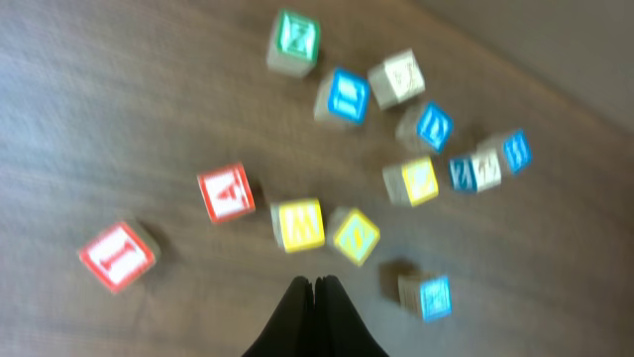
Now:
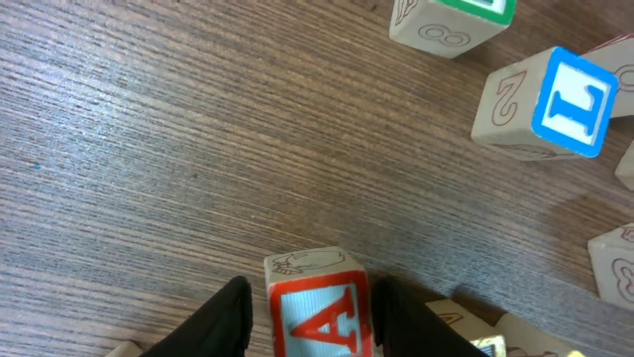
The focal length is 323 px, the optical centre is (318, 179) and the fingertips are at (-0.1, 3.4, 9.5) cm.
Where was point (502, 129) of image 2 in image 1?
[320, 112]
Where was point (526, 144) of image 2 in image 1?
[333, 119]
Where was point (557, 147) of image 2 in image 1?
[345, 120]
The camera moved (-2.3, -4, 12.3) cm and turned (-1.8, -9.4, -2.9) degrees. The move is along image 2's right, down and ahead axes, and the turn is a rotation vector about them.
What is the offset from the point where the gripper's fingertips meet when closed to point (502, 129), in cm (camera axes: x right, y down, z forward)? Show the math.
Same point in image 1: (320, 112)
Lens distortion: small
Corrected for the turn = (320, 112) rotated by (1.8, 9.4, 2.9) degrees = (377, 102)
Shift in x = 377 - 502 = -125 px
Pixels from centre = 377 - 318 = 59 px
Depth = (focal length · move right - pixels from centre · move ahead) / shift = (323 · (-2.3) - 59 · 12.3) / (-125) = (-742.9 - 725.7) / (-125) = -1468.6 / (-125) = 11.7 cm
Right of the camera = (x - centre x) · depth / focal length = (502 - 318) · 11.7 / 323 = 6.7 cm
Down from the camera = (y - centre y) · depth / focal length = (129 - 179) · 11.7 / 323 = -1.8 cm
From the fingertips = (right, down, depth) - fingertips = (6.7, -1.8, 11.7) - (-0.1, 3.4, 9.5) = (6.8, -5.2, 2.2) cm
If I closed now, would that point be between the fingertips? no
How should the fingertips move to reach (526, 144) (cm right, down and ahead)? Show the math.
Same point in image 1: (333, 119)
Lens distortion: small
Corrected for the turn = (333, 119) rotated by (1.8, 9.4, 2.9) degrees = (391, 109)
Shift in x = 391 - 526 = -135 px
Pixels from centre = 391 - 318 = 73 px
Depth = (focal length · move right - pixels from centre · move ahead) / shift = (323 · (-2.3) - 73 · 12.3) / (-135) = (-742.9 - 897.9) / (-135) = -1640.8 / (-135) = 12.2 cm
Right of the camera = (x - centre x) · depth / focal length = (526 - 318) · 12.2 / 323 = 7.9 cm
Down from the camera = (y - centre y) · depth / focal length = (144 - 179) · 12.2 / 323 = -1.3 cm
From the fingertips = (right, down, depth) - fingertips = (7.9, -1.3, 12.2) - (-0.1, 3.4, 9.5) = (8.0, -4.7, 2.7) cm
If I closed now, would that point be between the fingertips? no
